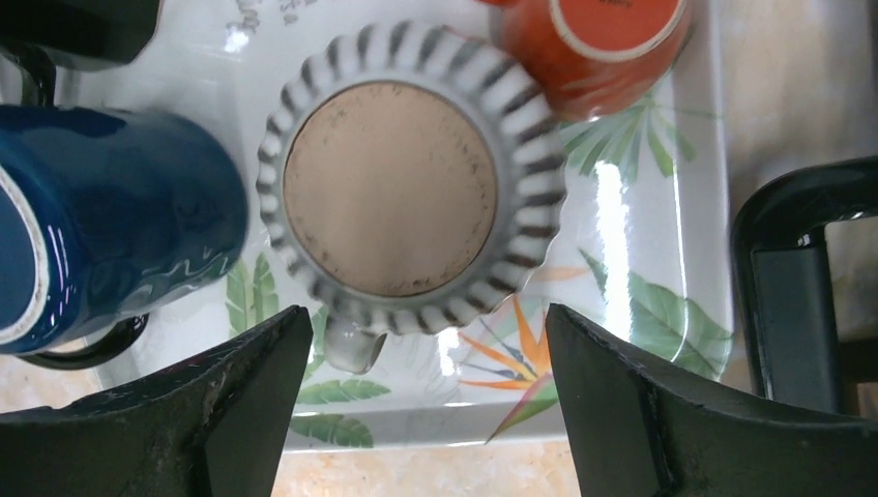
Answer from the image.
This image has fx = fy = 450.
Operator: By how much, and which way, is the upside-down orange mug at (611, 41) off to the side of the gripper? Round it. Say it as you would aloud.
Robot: Right: five centimetres.
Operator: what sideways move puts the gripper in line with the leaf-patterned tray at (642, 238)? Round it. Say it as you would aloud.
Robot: Right: nine centimetres.
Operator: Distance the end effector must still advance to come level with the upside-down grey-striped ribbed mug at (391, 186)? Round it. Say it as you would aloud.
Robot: One centimetre.
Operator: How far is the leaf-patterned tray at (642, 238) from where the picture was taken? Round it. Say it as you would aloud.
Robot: Nineteen centimetres.
